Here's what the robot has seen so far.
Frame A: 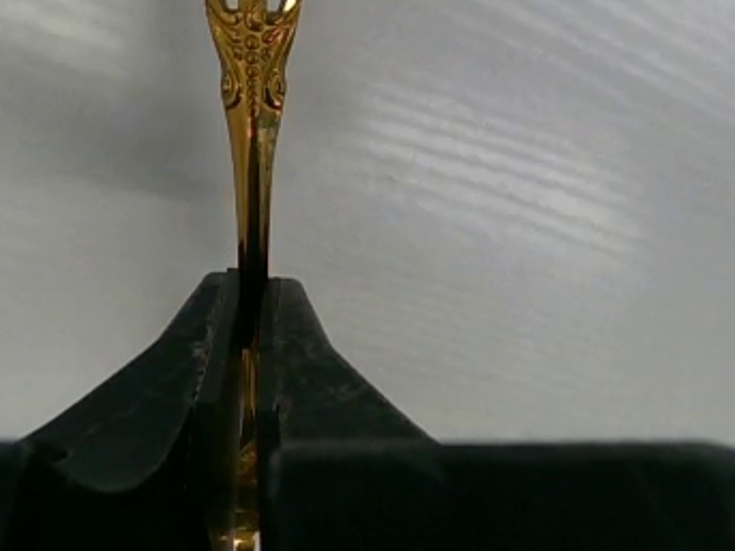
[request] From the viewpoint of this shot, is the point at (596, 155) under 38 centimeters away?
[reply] Yes.
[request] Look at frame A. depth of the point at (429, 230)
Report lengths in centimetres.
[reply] Approx. 17.3 centimeters.
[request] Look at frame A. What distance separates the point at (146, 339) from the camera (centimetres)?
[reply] Approx. 18.0 centimeters.
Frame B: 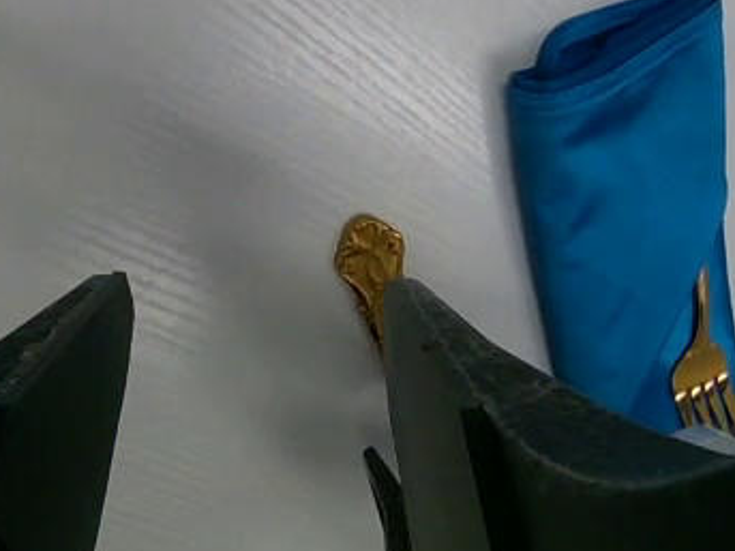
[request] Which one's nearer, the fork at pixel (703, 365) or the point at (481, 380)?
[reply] The point at (481, 380).
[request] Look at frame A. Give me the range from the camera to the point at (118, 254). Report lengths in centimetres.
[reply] Approx. 16.7 centimeters.
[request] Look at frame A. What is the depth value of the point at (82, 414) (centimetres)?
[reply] Approx. 8.6 centimeters.
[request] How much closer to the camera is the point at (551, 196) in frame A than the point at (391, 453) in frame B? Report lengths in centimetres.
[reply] 17.7 centimeters.
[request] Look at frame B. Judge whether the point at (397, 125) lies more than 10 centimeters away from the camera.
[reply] Yes.
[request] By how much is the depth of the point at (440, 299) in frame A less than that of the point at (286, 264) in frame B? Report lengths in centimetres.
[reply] 10.9 centimeters.
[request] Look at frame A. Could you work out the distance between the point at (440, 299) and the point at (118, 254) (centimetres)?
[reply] Approx. 6.9 centimeters.
